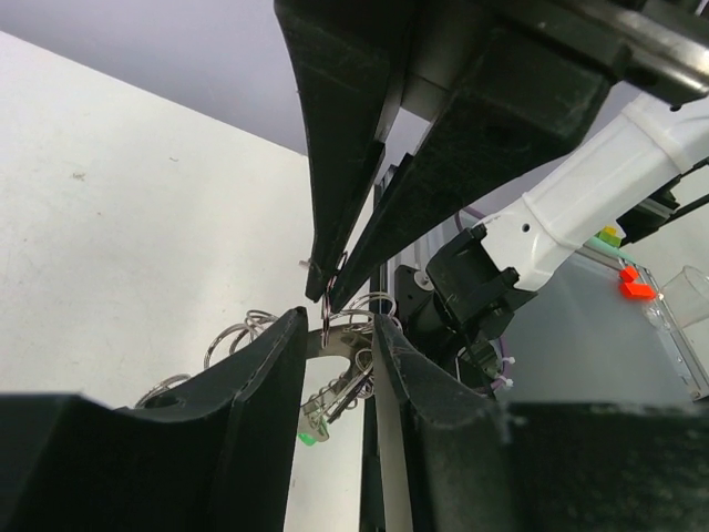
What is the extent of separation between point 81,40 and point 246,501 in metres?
0.664

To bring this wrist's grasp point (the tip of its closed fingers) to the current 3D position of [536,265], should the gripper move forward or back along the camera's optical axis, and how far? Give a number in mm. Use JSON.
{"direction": "forward", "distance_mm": 193}

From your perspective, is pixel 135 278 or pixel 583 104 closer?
pixel 583 104

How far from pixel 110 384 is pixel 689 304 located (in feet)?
2.628

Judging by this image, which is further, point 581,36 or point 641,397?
point 641,397

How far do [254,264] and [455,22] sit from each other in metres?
0.395

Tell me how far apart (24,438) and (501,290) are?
343 millimetres

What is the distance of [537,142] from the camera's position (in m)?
0.071

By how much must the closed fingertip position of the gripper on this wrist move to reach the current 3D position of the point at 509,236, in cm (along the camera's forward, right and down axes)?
(20.6, 13.3, -4.5)

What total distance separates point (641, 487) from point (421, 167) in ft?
0.253

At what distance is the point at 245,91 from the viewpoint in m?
0.589

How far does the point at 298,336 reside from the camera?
0.413ft

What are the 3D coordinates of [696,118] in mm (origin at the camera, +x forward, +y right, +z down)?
(277, 221, -98)

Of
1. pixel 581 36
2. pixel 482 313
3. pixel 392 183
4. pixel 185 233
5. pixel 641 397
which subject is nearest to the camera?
pixel 581 36

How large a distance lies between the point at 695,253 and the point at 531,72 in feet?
6.161

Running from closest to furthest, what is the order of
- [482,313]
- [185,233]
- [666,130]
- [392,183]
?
1. [392,183]
2. [666,130]
3. [482,313]
4. [185,233]

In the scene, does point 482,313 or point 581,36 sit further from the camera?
point 482,313

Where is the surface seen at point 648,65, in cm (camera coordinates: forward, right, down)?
(7.0, 4.8, -3.3)

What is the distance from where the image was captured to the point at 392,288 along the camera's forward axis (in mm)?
513

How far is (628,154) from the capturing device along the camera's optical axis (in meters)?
0.301

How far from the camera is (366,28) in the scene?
2.70 inches

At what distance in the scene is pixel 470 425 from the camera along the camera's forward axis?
1.35 inches

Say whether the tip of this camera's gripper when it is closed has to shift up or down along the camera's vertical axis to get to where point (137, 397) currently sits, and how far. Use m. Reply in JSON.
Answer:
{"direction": "down", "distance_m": 0.077}

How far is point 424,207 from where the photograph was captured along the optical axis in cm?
11.0

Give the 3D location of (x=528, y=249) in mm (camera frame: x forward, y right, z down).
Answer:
(344, 140, -17)

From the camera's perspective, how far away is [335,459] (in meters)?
0.357

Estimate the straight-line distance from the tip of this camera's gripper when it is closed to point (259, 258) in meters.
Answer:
0.320
